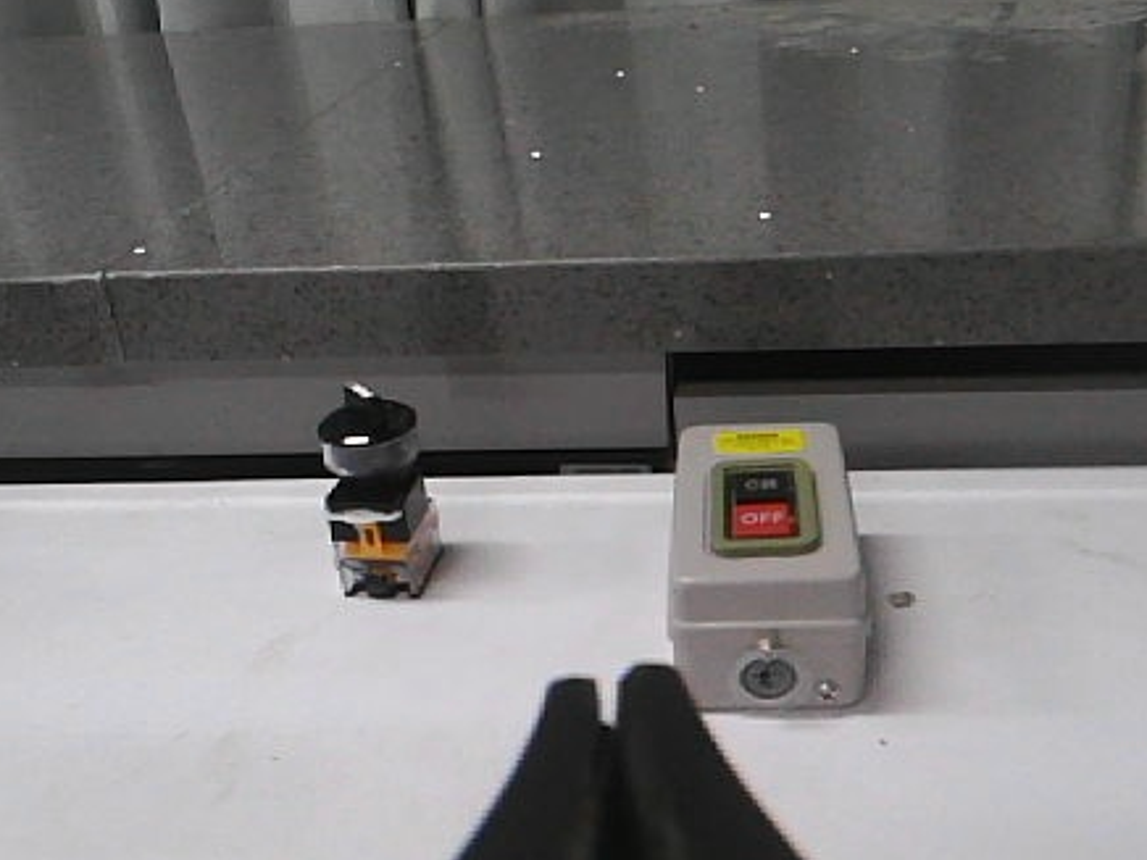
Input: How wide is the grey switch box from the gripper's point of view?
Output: roughly 57 mm
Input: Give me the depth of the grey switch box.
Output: roughly 377 mm
